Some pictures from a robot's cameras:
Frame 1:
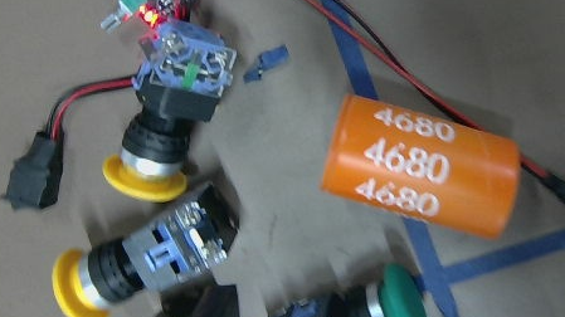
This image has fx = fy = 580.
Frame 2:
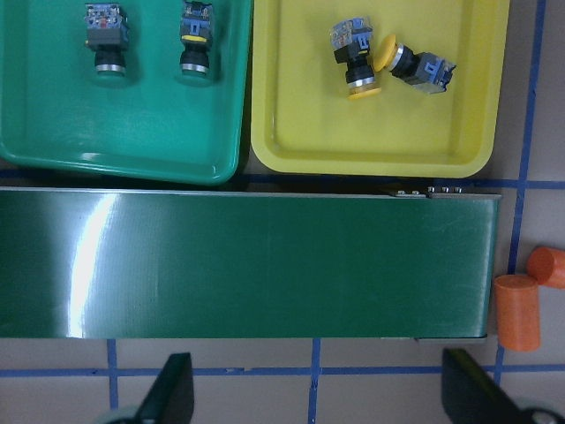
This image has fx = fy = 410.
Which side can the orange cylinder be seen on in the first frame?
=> right
